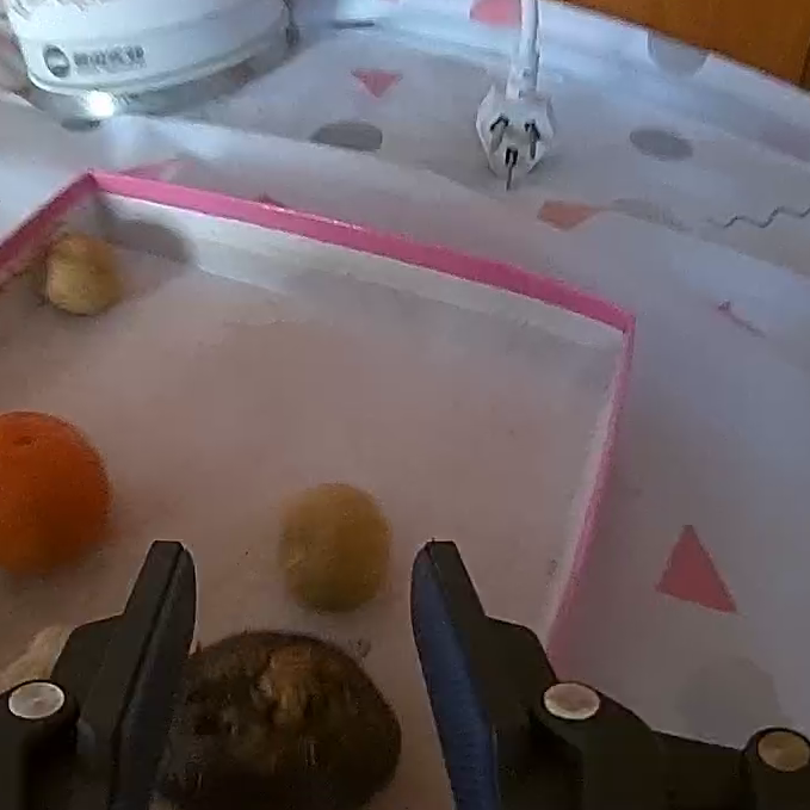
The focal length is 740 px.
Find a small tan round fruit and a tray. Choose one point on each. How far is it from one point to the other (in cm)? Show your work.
Small tan round fruit: pixel (333, 542), depth: about 15.1 cm
Tray: pixel (273, 347), depth: about 21.8 cm
Gap across the image: about 4.5 cm
Depth gap = 21.8 - 15.1 = 6.7 cm
Distance = sqrt(gap across the image^2 + depth gap^2) = sqrt(4.5^2 + 6.7^2) = 8.1 cm
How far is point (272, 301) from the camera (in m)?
0.231
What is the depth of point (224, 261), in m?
0.238
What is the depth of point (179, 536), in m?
0.178
